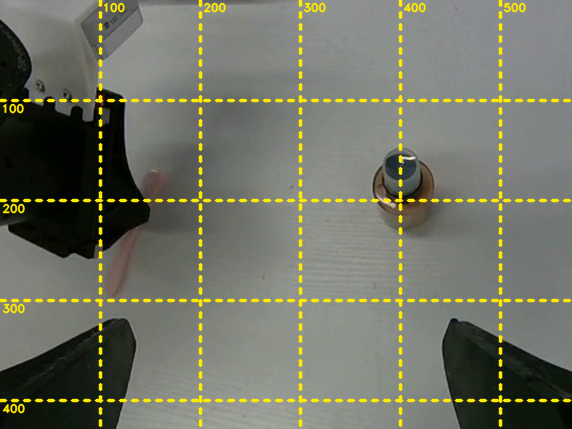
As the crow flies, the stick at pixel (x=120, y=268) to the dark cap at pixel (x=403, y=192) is 9 inches.
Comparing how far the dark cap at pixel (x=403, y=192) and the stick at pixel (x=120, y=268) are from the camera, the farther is the stick.
